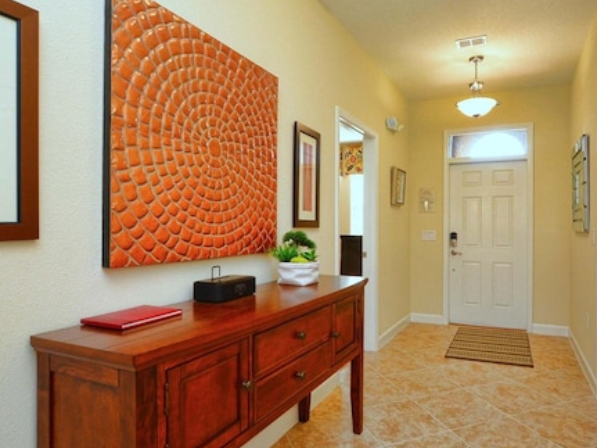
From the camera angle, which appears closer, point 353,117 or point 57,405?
point 57,405

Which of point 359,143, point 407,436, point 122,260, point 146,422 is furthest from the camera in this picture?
point 359,143

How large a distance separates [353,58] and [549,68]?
6.67ft

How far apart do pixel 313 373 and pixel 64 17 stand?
5.10ft

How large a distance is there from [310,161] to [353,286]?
93 cm

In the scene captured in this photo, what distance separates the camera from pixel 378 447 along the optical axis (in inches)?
87.0

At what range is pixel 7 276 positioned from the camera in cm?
122

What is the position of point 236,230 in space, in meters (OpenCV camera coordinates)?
(-0.28, 0.03, 2.00)

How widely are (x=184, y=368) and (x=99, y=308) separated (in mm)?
437

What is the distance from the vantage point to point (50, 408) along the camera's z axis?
1259 millimetres

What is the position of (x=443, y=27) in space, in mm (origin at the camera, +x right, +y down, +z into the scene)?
(1131, -1525, 3066)

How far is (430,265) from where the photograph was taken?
4.89 m

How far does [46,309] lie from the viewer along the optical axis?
131 cm

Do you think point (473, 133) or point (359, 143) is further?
point (359, 143)

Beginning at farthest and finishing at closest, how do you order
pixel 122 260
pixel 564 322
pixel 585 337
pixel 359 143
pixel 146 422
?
1. pixel 359 143
2. pixel 564 322
3. pixel 585 337
4. pixel 122 260
5. pixel 146 422

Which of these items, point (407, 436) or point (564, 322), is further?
point (564, 322)

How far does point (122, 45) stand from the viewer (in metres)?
1.47

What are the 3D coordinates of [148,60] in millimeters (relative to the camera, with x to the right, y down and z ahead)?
(-523, -585, 1557)

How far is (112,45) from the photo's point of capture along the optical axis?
144 cm

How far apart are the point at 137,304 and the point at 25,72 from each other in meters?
0.80

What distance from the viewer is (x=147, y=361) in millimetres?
1081

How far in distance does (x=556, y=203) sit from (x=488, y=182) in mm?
772

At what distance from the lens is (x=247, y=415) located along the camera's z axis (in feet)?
4.71
